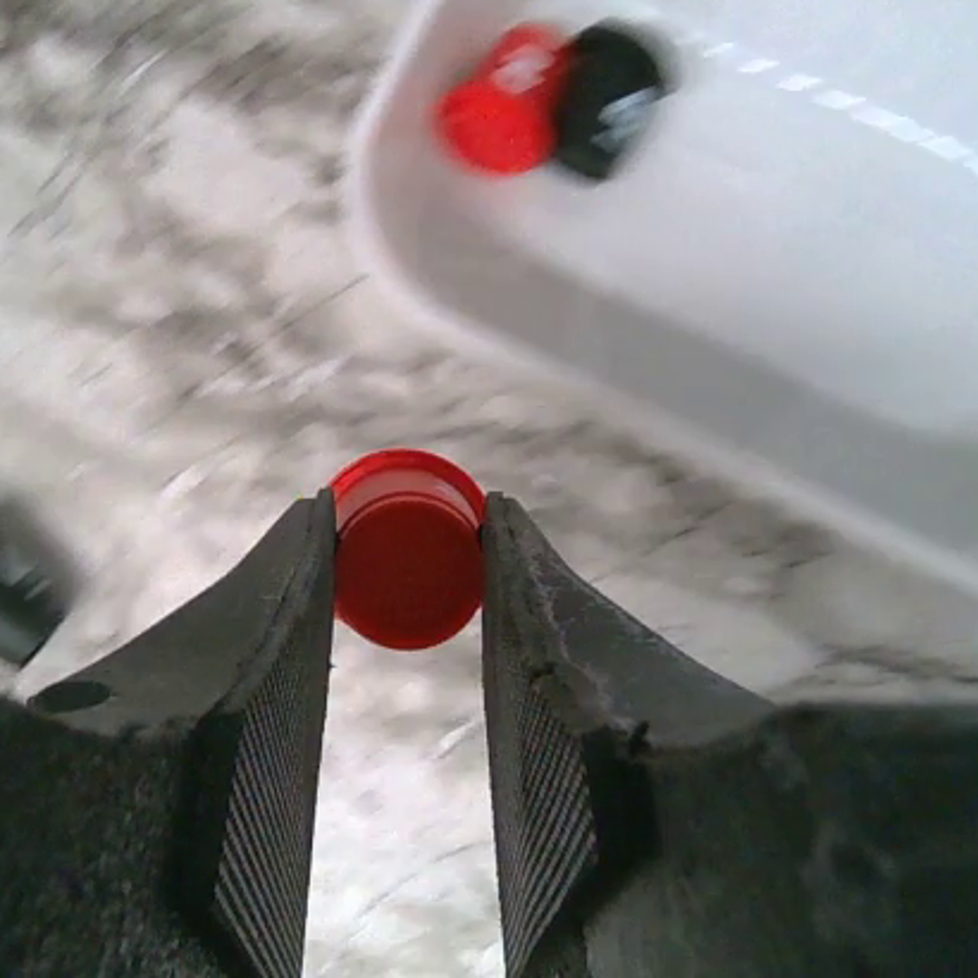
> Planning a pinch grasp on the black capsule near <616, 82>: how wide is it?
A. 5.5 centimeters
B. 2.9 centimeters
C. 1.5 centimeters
B
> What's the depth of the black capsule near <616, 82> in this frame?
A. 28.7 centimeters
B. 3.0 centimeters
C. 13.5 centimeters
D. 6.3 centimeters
A
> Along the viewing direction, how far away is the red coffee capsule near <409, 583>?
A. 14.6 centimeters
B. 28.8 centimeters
A
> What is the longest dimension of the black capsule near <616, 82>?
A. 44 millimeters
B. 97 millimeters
A
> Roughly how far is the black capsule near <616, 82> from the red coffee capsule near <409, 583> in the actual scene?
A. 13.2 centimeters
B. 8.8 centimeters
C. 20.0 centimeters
C
